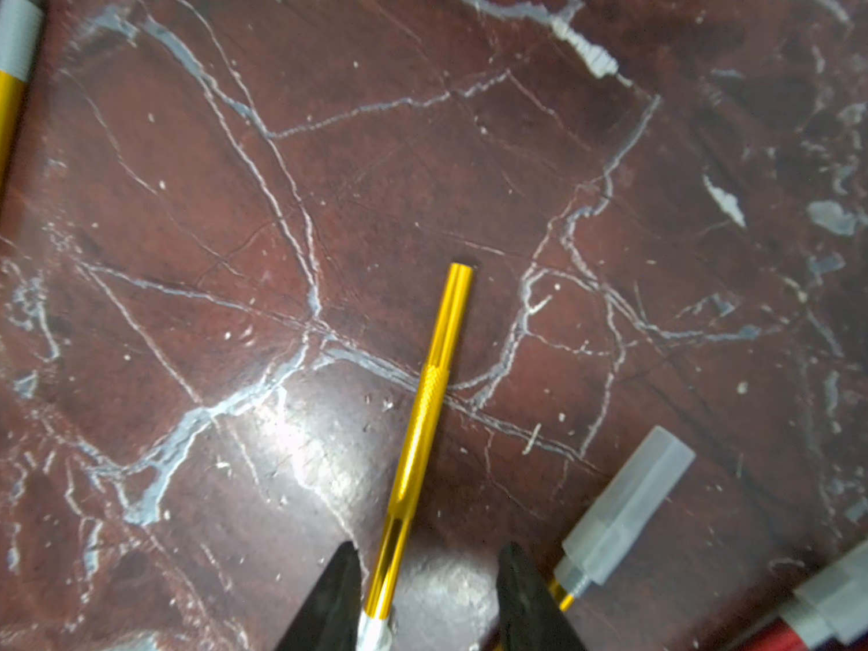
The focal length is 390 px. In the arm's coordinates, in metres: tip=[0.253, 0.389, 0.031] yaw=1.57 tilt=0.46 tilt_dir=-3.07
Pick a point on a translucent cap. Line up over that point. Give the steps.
Translucent cap: at (607, 530)
Going straight down, the gripper lands at: (430, 526)
Gap right in the image ~ 0.046 m
Gap up in the image ~ 0.006 m
Image right, in the arm's axes = (cos(yaw), sin(yaw)) = (cos(1.57), sin(1.57)) = (0.001, 1.000)
Image up, in the arm's axes = (-sin(yaw), cos(yaw)) = (-1.000, 0.001)
Move = gap right * image right + gap up * image up = 0.046 * (0.001, 1.000) + 0.006 * (-1.000, 0.001) = (-0.006, 0.046) m
New position = tip + move = (0.253, 0.389) + (-0.006, 0.046) = (0.247, 0.435) m
Length of the move = sqrt((-0.006)**2 + 0.046**2) = 0.046 m
Lined up before the move (within 0.02 m)? 0.046 >= 0.02, so no
